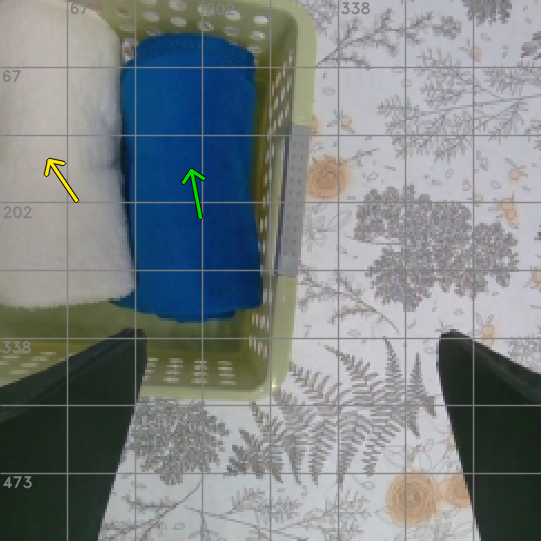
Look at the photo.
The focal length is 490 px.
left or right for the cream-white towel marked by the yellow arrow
left

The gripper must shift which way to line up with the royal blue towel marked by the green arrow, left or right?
left

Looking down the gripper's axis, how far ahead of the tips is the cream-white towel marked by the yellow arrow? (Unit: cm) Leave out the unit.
12.3

